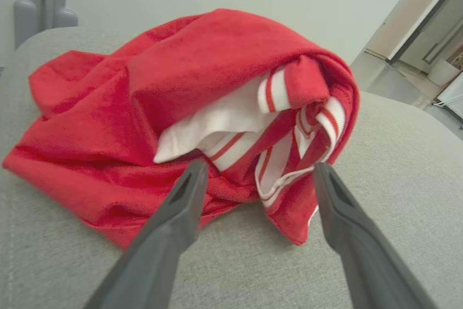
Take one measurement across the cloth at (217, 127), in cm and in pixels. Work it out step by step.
True size ≈ 20.8 cm
Endpoints: (27, 131), (353, 125)
Size in pixels = sqrt((353 - 27)^2 + (131 - 125)^2) = 326 px
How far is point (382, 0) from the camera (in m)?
0.882
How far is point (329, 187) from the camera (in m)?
0.094
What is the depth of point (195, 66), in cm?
15.6
